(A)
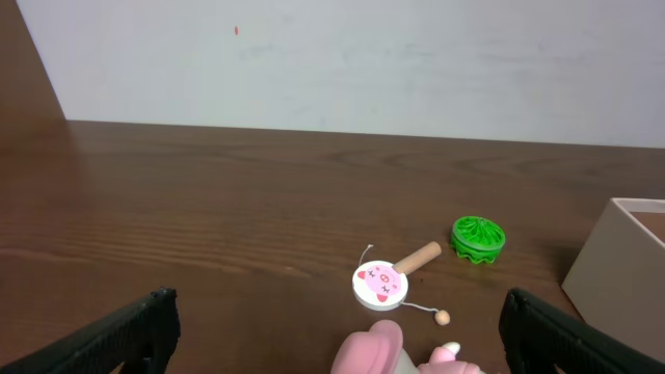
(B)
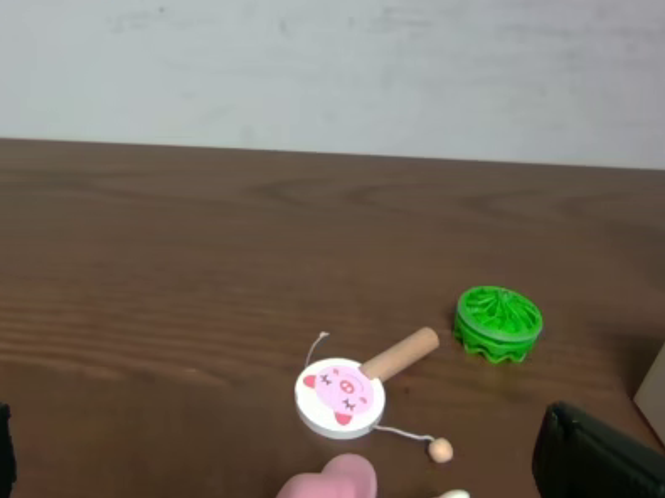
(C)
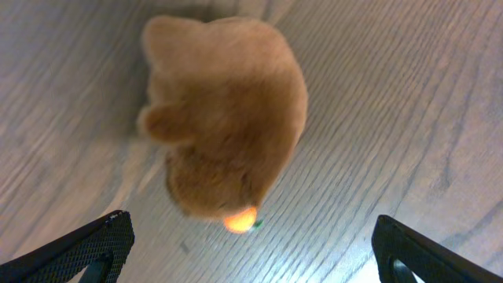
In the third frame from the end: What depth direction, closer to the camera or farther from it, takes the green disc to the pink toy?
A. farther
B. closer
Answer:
B
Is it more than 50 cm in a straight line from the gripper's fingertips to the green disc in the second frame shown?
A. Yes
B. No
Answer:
B
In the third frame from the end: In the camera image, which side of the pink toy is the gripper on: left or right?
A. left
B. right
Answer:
A
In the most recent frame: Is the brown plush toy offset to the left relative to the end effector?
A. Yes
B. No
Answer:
A
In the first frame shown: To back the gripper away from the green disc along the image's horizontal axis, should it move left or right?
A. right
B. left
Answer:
B
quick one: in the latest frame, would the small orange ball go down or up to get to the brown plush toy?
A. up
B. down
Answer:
A
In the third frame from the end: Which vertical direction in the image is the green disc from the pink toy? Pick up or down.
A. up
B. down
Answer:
A
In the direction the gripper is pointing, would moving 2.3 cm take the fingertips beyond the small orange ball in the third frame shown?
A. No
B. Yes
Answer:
A
